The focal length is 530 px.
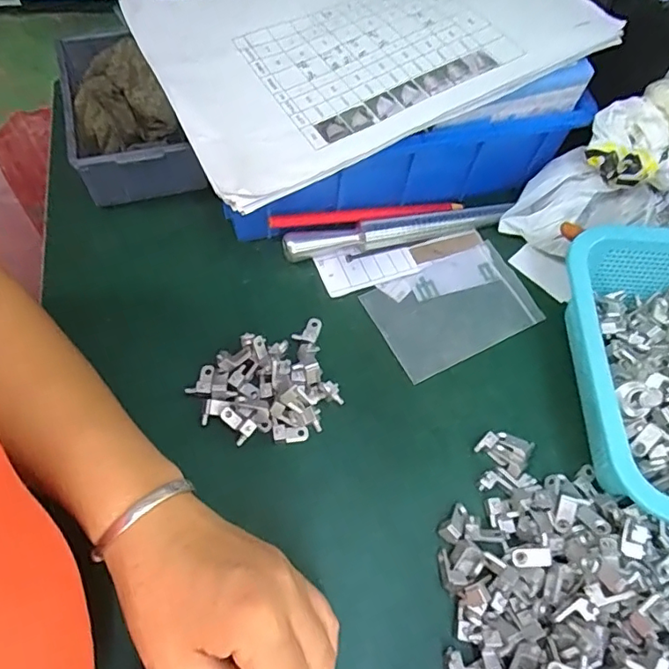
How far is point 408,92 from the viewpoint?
343 mm

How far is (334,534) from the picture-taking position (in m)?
0.324

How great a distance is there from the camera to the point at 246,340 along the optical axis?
0.357 m

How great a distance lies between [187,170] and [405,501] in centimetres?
29.4

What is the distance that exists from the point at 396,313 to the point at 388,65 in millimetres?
172

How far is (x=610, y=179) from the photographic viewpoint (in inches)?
14.75

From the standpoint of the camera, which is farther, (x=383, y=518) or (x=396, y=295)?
(x=396, y=295)

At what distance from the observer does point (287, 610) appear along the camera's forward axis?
0.234 meters

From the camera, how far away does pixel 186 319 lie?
38.1cm

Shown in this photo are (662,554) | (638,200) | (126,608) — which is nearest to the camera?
(126,608)

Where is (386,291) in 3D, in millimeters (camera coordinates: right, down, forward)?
(40, -33, 404)

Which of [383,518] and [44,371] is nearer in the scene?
[44,371]

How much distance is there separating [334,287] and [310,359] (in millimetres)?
73

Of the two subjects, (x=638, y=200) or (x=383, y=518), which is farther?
(x=638, y=200)

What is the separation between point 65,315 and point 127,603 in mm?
210

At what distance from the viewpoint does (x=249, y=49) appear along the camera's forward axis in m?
0.381

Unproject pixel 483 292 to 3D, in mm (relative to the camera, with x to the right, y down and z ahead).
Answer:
(116, -33, 411)

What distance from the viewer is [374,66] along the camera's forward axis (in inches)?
14.11

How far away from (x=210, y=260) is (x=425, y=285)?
6.58 inches

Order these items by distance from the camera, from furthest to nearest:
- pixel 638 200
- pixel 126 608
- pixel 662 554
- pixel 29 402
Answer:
pixel 638 200
pixel 662 554
pixel 29 402
pixel 126 608

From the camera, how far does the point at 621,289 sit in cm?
38.5

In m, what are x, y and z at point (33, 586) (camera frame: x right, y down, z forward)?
(-0.114, 0.096, 0.201)

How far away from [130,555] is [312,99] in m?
0.294
